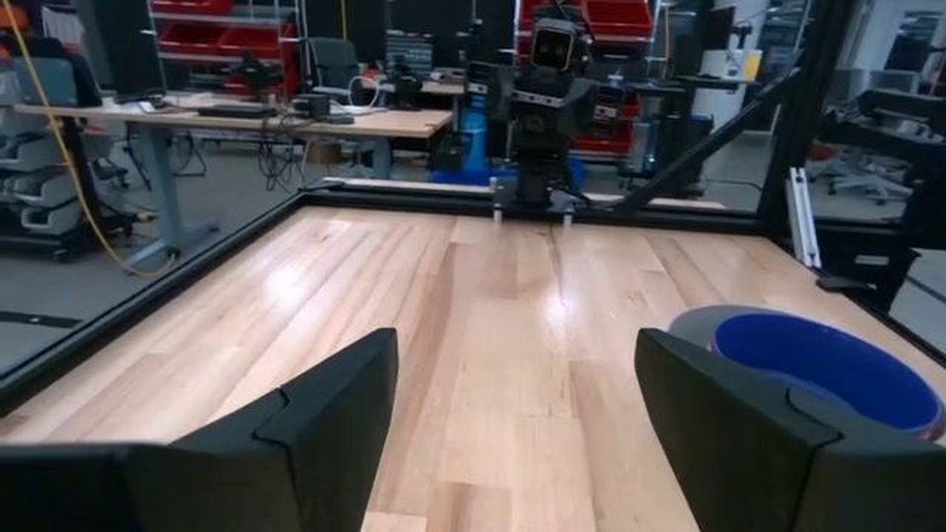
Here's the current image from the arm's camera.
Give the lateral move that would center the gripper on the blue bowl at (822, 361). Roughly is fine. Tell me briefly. Estimate: 24 centimeters to the right.
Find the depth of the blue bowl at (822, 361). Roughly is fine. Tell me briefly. Roughly 35 centimeters from the viewpoint.
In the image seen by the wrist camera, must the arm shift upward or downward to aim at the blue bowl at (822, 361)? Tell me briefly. Down, in the image.
